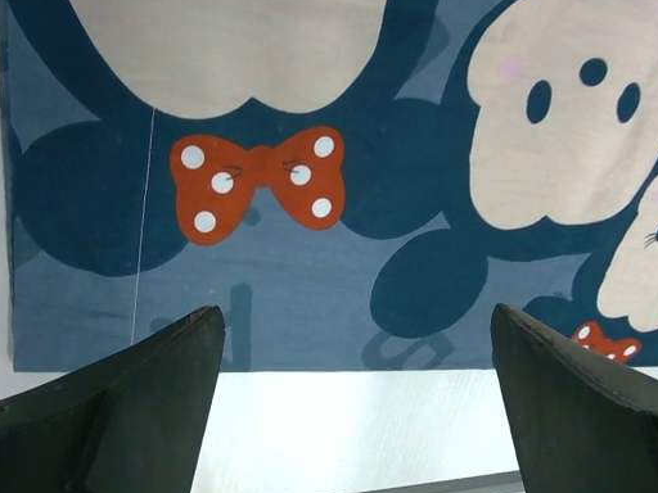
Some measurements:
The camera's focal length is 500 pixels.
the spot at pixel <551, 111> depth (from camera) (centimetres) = 24
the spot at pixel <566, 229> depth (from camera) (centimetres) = 29
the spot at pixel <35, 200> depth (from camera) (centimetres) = 20
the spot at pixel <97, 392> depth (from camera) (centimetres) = 9
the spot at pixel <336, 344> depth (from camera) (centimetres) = 28
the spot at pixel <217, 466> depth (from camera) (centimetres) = 31
